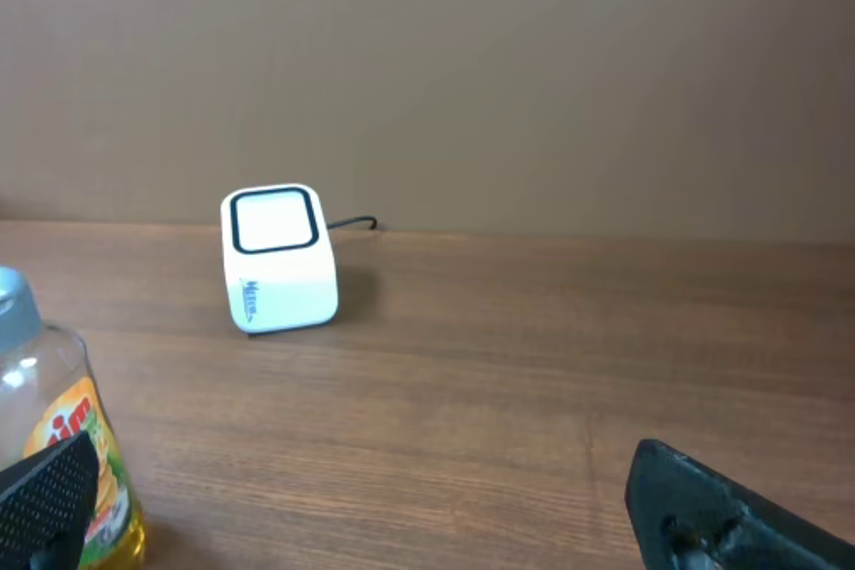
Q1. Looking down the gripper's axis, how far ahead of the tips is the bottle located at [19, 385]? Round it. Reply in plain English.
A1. The fingertips would draw level with the bottle located at [19, 385] after a forward move of 10 cm.

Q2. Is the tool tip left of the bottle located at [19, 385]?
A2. no

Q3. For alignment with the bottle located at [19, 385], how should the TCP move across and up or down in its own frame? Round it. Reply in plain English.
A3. The alignment correction needed for the bottle located at [19, 385] in the gripper's own frame is 13 cm left and 6 cm down.

